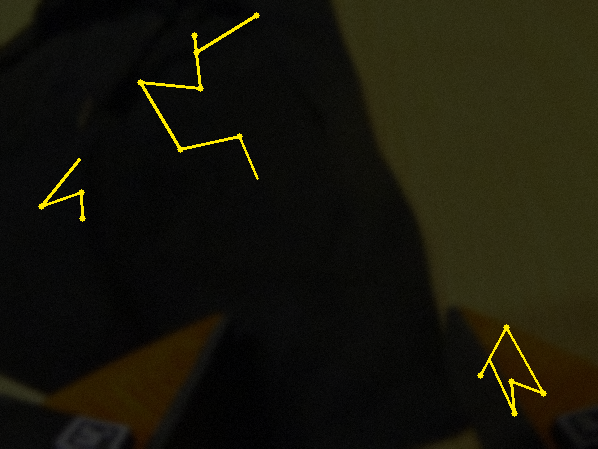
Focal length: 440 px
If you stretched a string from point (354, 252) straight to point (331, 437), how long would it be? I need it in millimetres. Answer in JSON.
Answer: {"value_mm": 81}
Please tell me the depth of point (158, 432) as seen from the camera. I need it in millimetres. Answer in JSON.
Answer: {"value_mm": 86}
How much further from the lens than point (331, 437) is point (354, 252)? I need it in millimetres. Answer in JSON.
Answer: {"value_mm": 42}
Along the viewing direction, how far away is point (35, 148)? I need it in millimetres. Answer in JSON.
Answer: {"value_mm": 247}
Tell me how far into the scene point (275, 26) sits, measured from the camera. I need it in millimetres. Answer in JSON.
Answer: {"value_mm": 288}
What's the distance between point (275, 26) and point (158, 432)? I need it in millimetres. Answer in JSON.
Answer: {"value_mm": 294}
